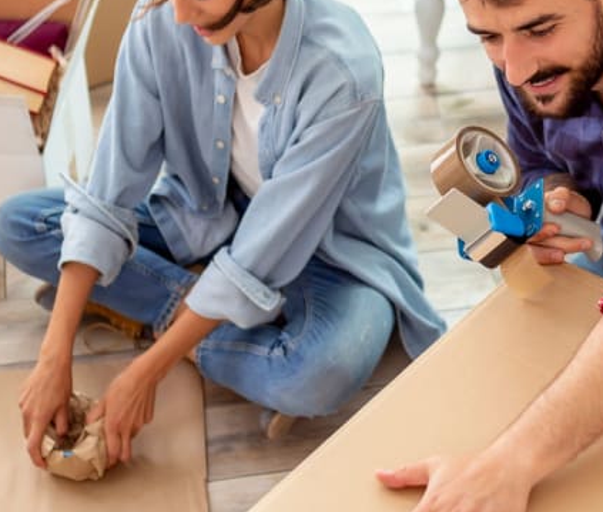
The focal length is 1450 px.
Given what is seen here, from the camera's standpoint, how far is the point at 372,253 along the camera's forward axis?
6.83 ft

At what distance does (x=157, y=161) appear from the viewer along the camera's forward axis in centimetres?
204

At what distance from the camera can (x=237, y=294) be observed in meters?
1.92

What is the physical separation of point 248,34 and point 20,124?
490mm

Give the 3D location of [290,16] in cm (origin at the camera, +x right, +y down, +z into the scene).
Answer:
(-1, -31, 186)

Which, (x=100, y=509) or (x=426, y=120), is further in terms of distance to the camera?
(x=426, y=120)

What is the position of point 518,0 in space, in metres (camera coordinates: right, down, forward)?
(0.22, -0.25, 1.42)

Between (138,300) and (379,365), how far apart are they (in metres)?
0.38

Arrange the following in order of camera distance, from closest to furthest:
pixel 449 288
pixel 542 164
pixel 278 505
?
pixel 278 505, pixel 542 164, pixel 449 288

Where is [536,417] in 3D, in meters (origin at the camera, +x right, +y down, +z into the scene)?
(0.20, 0.14, 1.26)

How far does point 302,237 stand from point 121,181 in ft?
0.90

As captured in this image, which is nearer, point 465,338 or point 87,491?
point 465,338

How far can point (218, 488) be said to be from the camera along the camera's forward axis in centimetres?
202

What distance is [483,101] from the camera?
2768 mm

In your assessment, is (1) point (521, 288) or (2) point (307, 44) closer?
(1) point (521, 288)

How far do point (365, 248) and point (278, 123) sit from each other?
0.27 m

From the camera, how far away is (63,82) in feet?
7.59

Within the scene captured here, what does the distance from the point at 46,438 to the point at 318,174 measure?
514 mm

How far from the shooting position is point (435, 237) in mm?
2458

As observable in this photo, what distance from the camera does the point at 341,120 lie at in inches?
73.5

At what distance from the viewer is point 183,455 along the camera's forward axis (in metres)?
2.06

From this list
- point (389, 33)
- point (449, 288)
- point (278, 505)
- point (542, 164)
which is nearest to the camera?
point (278, 505)

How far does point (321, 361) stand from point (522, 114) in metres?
0.45
